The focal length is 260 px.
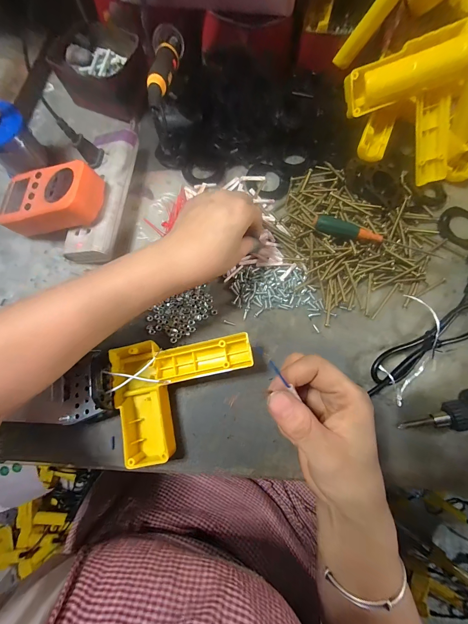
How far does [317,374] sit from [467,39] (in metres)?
0.349

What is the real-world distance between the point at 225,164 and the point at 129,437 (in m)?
0.350

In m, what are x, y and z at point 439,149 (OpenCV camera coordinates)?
(0.249, -0.197, 0.316)

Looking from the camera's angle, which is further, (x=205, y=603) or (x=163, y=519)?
(x=163, y=519)

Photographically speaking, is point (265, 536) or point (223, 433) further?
point (265, 536)

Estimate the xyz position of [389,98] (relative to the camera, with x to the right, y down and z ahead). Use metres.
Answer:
(0.172, -0.236, 0.289)

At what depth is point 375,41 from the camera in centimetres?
35.5

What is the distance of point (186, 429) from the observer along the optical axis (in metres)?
0.277

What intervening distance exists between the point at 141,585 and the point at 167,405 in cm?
13.3

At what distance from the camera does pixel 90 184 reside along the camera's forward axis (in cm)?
28.1

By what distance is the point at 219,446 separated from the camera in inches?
10.67

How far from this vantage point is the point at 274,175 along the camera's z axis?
35.3 centimetres

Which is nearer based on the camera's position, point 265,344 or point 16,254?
point 265,344

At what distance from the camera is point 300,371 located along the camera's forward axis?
177 millimetres

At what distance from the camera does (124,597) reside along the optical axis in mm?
185

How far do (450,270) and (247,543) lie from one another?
40.7 cm

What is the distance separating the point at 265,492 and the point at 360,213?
40.9 cm

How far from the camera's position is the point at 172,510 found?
322 millimetres

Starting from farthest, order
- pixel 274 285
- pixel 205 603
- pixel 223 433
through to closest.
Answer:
pixel 274 285, pixel 223 433, pixel 205 603

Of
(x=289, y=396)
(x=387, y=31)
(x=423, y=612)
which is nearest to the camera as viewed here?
(x=289, y=396)

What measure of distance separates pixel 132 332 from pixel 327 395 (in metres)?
0.217

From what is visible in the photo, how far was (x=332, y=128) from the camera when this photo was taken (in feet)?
1.113

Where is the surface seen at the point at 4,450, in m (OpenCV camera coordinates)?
(-0.240, 0.145, 0.274)
